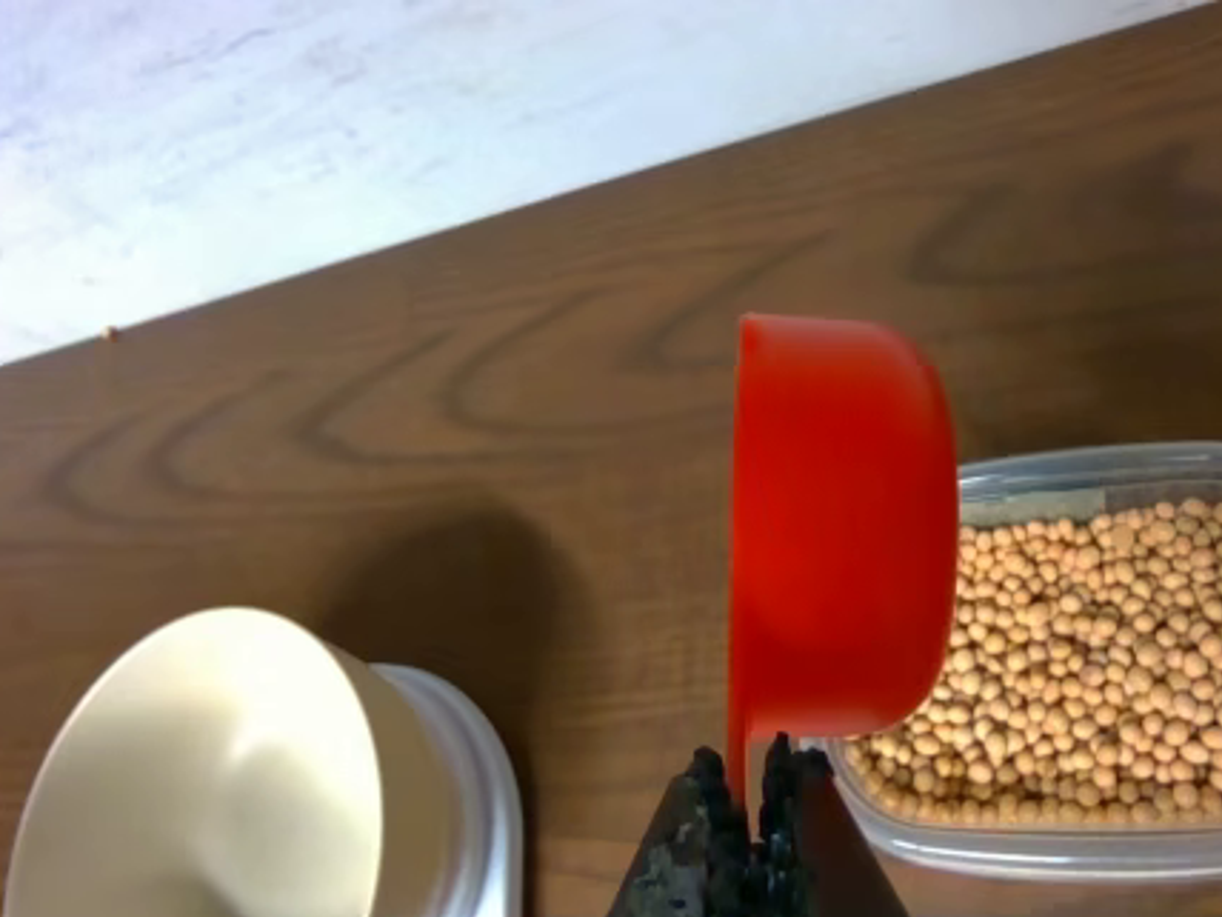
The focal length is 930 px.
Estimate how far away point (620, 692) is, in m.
0.383
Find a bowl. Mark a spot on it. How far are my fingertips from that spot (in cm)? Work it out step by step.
Where the fingertips would meet: at (723, 850), depth ≈ 9.5 cm
Bowl: at (241, 884), depth ≈ 37.5 cm
Ahead = object depth - fingertip depth = 37.5 - 9.5 = 28.0 cm
Right of the fingertips ≈ -19.7 cm
Down from the fingertips ≈ 11.8 cm
Straight-line distance = sqrt(ahead^2 + right^2 + down^2) = sqrt(28.0^2 + (-19.7)^2 + 11.8^2) = 36.2 cm
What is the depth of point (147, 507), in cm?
52.0
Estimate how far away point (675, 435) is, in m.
0.412
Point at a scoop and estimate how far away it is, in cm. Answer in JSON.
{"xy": [843, 444], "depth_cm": 9.9}
